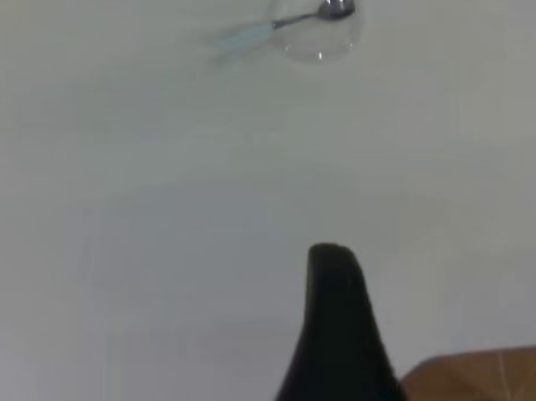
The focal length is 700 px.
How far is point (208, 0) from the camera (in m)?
0.666
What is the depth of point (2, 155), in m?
0.623
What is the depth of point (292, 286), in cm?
56.1
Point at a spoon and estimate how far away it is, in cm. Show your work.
Location: (341, 5)
Opposite edges: (220, 48), (354, 0)
Size in the image = sqrt((354 - 220)**2 + (48 - 0)**2) = 142 px
Actual size ~ 13.1 cm
Depth = focal length * actual size / size in the image = 700 * 13.1 / 142 = 64.6 cm
